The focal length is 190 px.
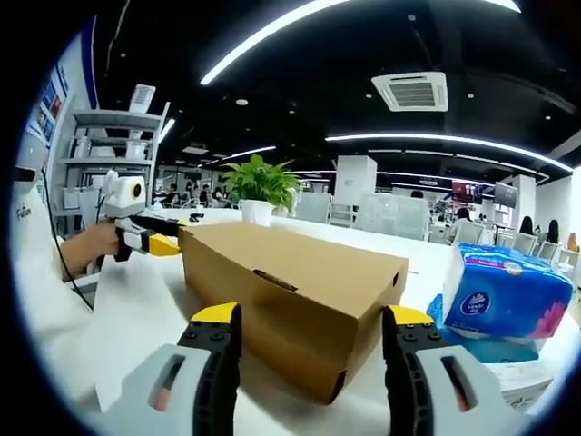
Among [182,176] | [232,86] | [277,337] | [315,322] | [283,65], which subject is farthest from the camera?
[182,176]

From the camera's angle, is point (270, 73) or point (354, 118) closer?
point (270, 73)

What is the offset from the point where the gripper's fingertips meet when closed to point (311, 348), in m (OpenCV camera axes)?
(-0.008, 0.024, -0.027)

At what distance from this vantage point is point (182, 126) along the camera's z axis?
140.51 inches

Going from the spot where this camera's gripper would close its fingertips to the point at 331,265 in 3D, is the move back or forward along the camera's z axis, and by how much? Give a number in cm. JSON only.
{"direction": "forward", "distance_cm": 2.6}

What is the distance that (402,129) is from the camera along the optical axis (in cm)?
320.6

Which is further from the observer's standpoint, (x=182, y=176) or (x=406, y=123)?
(x=182, y=176)

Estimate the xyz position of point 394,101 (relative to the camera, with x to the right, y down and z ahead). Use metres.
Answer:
(1.262, -1.705, 2.119)

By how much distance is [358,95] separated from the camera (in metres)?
2.480

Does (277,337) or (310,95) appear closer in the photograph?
(277,337)

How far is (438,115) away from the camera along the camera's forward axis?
2.346 m

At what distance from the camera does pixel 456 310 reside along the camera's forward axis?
93 millimetres

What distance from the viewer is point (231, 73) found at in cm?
204.3

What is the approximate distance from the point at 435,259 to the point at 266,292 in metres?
0.637

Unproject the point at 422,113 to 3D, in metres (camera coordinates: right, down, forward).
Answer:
(2.005, -1.854, 2.444)

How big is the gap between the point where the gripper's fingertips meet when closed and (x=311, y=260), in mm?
44

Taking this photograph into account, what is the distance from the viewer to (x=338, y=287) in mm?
116

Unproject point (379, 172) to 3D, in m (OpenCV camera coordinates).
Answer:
(2.246, -1.499, 5.442)

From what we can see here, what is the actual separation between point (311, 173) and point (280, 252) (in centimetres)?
529.3

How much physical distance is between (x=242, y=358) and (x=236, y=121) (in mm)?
4499

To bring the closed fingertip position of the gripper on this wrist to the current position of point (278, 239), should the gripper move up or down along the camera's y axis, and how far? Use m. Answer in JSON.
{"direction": "up", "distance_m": 0.033}

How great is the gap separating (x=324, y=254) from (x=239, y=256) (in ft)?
0.264

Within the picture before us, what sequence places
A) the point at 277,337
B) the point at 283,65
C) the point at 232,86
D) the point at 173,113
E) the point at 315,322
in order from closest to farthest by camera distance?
the point at 315,322 < the point at 277,337 < the point at 283,65 < the point at 232,86 < the point at 173,113

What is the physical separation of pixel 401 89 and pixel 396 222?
1.958m

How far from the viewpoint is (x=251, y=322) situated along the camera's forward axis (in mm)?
138

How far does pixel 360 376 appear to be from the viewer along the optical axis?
0.124m

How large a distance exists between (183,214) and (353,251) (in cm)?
120.3
